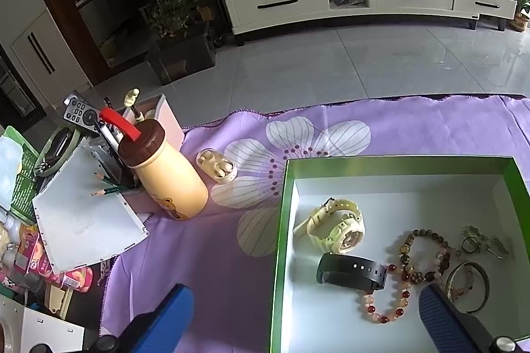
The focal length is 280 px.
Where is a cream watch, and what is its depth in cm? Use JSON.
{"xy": [349, 232], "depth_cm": 29.0}
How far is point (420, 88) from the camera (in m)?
1.130
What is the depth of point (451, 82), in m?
1.138
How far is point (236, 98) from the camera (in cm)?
124.6
